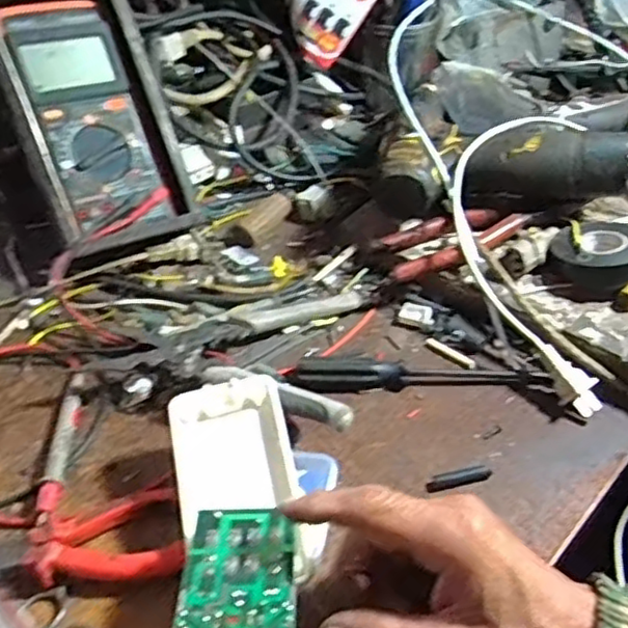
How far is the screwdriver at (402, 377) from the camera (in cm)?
48.8
